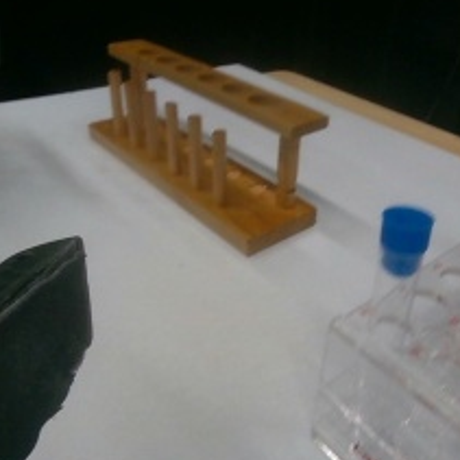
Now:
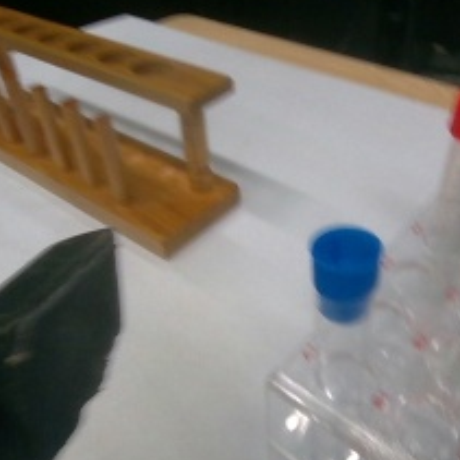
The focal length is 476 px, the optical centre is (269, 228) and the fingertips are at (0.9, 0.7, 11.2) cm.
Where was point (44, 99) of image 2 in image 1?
[173, 113]
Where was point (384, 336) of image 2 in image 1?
[428, 313]
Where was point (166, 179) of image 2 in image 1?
[257, 195]
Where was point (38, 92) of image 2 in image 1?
[169, 108]
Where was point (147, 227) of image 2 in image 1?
[236, 227]
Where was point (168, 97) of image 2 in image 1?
[275, 122]
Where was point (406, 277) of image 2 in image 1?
[451, 279]
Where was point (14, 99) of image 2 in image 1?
[147, 112]
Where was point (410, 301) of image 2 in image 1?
[453, 294]
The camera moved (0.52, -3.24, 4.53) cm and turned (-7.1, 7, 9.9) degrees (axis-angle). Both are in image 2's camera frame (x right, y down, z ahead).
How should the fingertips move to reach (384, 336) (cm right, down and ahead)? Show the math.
In image 1: (428, 313)
Lens distortion: small
Without the rotation = (428, 313) rotated by (7.1, -7, -9.9) degrees = (371, 229)
Parallax in y = 229 - 336 = -107 px
Pixels from centre = 229 - 228 = 1 px
Depth = (focal length · move down - pixels from centre · move ahead) / parallax = (476 · (-3.24) - 1 · 4.53) / (-107) = (-1542.24 - 4.53) / (-107) = -1546.77 / (-107) = 14.5 cm
Right of the camera = (x - centre x) · depth / focal length = (384 - 269) · 14.5 / 476 = 3.5 cm
Down from the camera = (y - centre y) · depth / focal length = (336 - 228) · 14.5 / 476 = 3.3 cm
Offset = (right, down, depth) - fingertips = (3.5, 3.3, 14.5) - (0.9, 0.7, 11.2) = (2.6, 2.6, 3.3) cm
If I closed now, would that point be between the fingertips? no
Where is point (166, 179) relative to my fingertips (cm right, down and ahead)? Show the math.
In image 1: (257, 195)
Lens distortion: small
Without the rotation = (257, 195) rotated by (7.1, -7, -9.9) degrees = (187, 142)
Parallax in y = 142 - 179 = -37 px
Pixels from centre = 142 - 228 = -86 px
Depth = (focal length · move down - pixels from centre · move ahead) / parallax = (476 · (-3.24) - (-86) · 4.53) / (-37) = (-1542.24 - (-389.58)) / (-37) = -1152.66 / (-37) = 31.2 cm
Right of the camera = (x - centre x) · depth / focal length = (166 - 269) · 31.2 / 476 = -6.8 cm
Down from the camera = (y - centre y) · depth / focal length = (179 - 228) · 31.2 / 476 = -3.2 cm
Offset = (right, down, depth) - fingertips = (-6.8, -3.2, 31.2) - (0.9, 0.7, 11.2) = (-7.7, -3.9, 20.0) cm
If I closed now, would that point be between the fingertips? no
